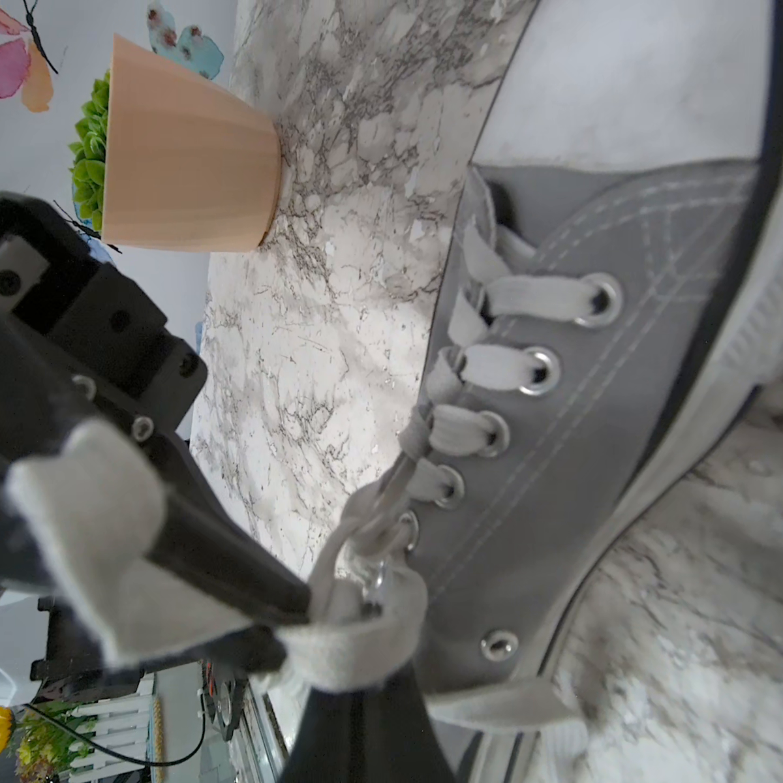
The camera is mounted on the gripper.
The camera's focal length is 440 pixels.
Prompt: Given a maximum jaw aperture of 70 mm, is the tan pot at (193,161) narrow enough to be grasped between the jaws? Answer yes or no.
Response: No

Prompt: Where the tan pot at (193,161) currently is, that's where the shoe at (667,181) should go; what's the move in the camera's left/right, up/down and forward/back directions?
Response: Left 167 mm / up 118 mm / forward 237 mm

